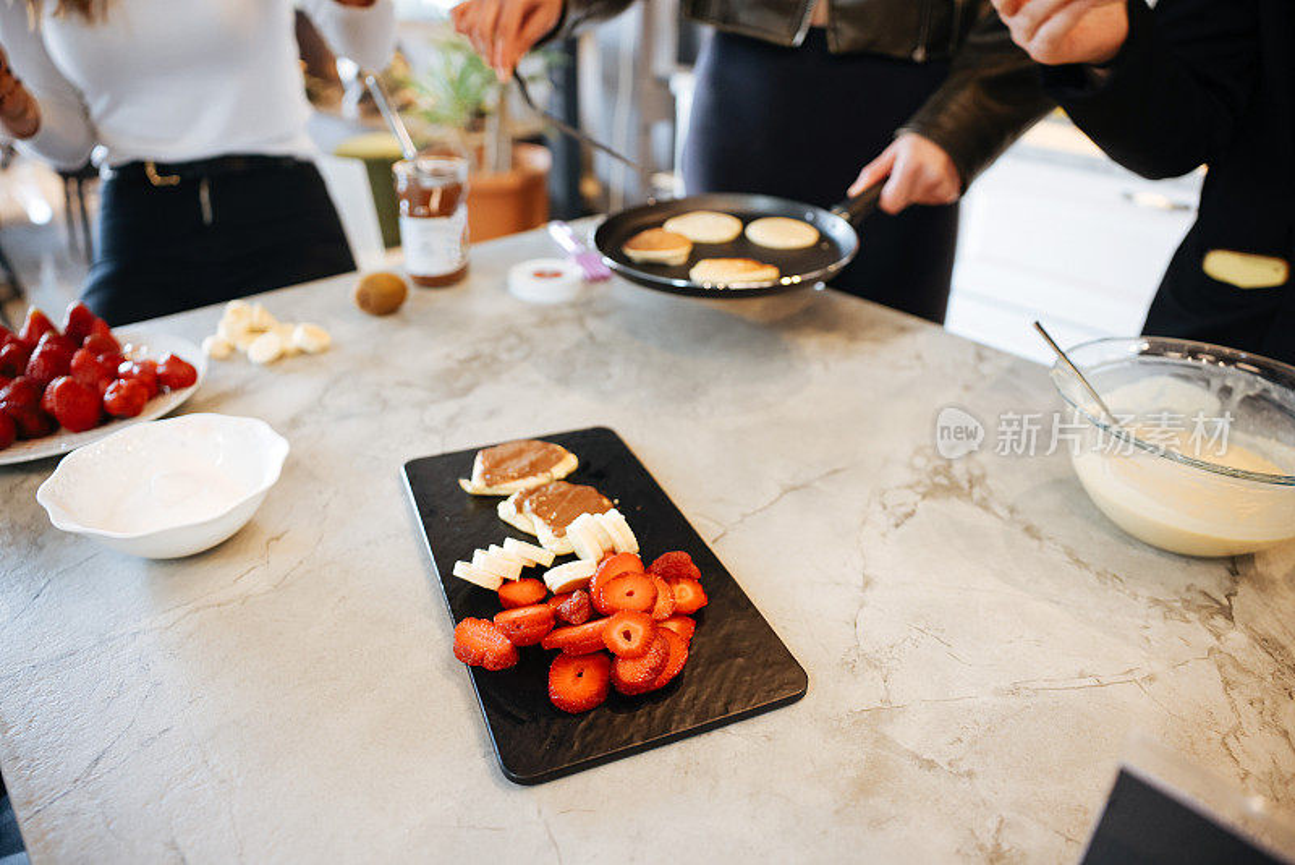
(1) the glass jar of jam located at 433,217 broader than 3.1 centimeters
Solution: Yes
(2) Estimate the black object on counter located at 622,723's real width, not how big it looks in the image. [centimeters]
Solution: 17.3 centimeters
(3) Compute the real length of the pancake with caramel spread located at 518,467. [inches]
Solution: 3.3 inches
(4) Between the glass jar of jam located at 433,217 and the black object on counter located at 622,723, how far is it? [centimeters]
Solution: 60.7 centimeters
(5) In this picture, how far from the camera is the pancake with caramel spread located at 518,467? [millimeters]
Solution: 650 millimeters
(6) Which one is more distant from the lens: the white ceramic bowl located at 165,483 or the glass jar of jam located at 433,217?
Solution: The glass jar of jam
